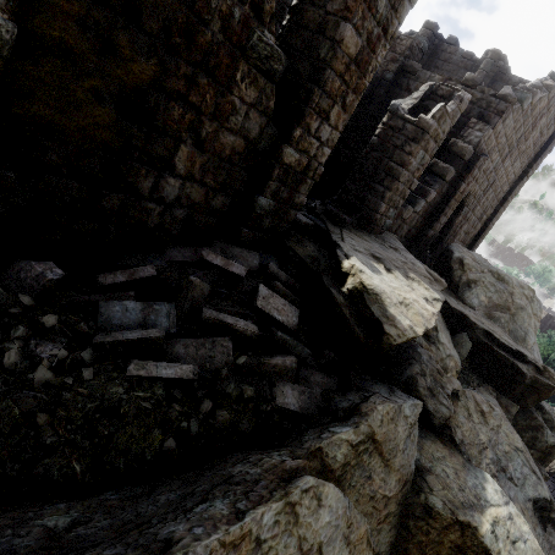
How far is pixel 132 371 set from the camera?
454cm

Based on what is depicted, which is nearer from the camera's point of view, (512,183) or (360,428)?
(360,428)

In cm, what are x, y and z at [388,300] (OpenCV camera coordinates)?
(196, 42, 675)

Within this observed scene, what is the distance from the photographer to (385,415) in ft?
18.4

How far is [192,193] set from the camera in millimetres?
6593

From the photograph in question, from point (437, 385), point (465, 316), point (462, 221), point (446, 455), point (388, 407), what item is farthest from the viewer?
point (462, 221)

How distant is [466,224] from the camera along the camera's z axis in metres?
19.9

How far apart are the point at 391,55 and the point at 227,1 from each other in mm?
13541

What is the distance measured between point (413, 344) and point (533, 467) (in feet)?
15.2

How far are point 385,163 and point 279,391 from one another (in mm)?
7612

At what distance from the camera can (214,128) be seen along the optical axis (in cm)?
619

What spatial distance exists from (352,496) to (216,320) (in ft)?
10.2

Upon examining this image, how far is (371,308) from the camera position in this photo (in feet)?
21.7

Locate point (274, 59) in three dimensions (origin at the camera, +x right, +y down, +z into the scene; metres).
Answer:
(-0.02, -3.20, 6.19)

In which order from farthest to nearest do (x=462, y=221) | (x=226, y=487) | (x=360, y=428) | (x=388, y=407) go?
(x=462, y=221), (x=388, y=407), (x=360, y=428), (x=226, y=487)

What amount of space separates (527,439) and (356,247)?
1189cm

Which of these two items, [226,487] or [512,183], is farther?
[512,183]

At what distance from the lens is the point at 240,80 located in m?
6.03

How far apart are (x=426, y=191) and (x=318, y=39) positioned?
8348 mm

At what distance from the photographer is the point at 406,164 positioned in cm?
1046

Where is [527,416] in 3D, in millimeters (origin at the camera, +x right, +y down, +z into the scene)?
(9691, 5385, 14069)

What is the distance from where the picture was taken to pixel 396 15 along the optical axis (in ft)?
23.0
